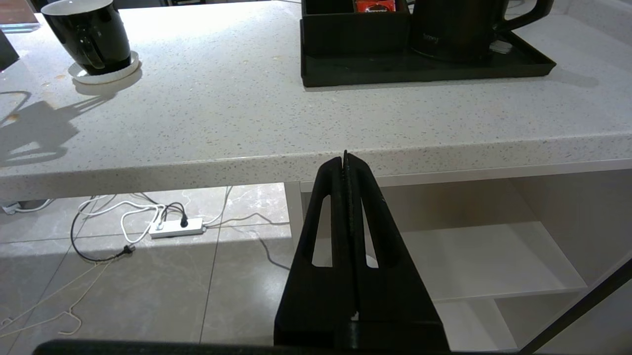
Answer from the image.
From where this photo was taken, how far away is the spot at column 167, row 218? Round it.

Approx. 132 cm

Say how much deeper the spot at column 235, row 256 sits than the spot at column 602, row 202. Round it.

Approx. 67 cm

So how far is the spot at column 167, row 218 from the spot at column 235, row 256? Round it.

Approx. 37 cm

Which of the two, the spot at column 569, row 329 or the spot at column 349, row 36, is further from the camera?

The spot at column 569, row 329

